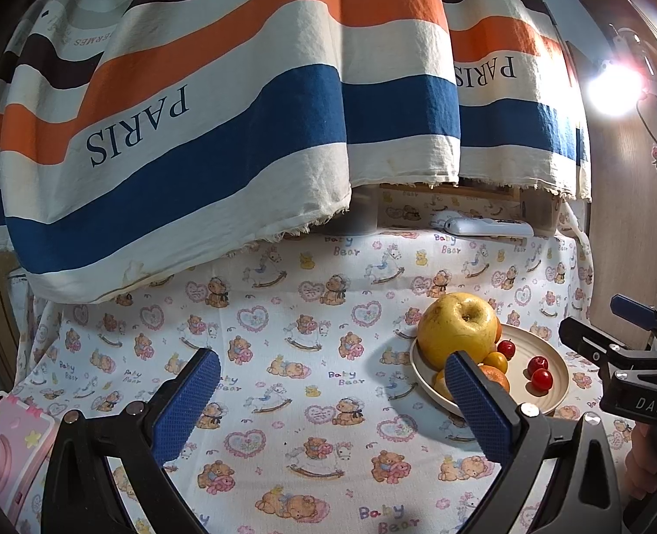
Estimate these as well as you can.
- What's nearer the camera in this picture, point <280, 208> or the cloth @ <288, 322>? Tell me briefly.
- Checking point <280, 208> against the cloth @ <288, 322>, the one with less depth is point <280, 208>.
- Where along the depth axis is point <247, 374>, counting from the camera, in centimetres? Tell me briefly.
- Measured from the camera, point <247, 374> is 27.3 cm away.
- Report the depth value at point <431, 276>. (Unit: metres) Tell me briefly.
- From the viewpoint of this photo, point <431, 276> is 0.307 m away.
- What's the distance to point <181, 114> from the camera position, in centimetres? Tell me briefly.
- Point <181, 114> has a depth from the camera of 18.8 cm.
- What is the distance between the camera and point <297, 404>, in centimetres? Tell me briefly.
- In camera coordinates, point <297, 404> has a depth of 23.2 cm.
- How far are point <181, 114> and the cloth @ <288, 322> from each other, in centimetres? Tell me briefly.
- The segment joining point <181, 114> and the cloth @ <288, 322> has a length of 24.7 cm.
